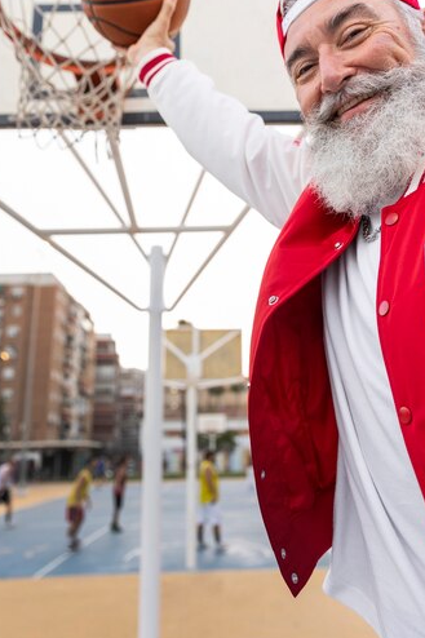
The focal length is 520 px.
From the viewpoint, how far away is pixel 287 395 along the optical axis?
3.44 ft

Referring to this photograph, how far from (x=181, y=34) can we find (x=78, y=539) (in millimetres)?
9986

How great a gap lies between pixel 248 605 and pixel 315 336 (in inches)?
211

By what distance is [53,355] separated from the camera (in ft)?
138

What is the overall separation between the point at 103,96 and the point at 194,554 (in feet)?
21.8

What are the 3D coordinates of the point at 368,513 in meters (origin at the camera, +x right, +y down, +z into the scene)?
(0.29, 0.36, 0.99)

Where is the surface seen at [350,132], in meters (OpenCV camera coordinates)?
(0.28, -0.37, 1.02)

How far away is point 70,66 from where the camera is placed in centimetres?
277

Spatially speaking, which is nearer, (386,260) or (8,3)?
(386,260)

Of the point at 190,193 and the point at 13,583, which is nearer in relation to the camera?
the point at 190,193

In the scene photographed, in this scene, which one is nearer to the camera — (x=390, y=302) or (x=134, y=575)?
(x=390, y=302)

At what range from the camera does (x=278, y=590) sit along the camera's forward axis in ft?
19.9

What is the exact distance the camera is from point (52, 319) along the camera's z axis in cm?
4227

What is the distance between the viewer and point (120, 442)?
56727 mm

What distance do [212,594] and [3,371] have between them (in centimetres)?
3841

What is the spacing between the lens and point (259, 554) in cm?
896

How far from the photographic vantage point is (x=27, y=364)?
136 feet

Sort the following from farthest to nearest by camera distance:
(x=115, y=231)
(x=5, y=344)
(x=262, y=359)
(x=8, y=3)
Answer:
(x=5, y=344) > (x=115, y=231) > (x=8, y=3) > (x=262, y=359)

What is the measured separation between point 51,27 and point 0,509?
59.6ft

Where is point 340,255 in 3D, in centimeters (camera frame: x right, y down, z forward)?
(25, -13, 103)

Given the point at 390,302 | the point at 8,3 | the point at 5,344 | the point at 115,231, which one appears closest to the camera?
the point at 390,302

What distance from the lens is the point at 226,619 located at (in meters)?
5.20

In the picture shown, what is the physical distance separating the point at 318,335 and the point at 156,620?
240cm
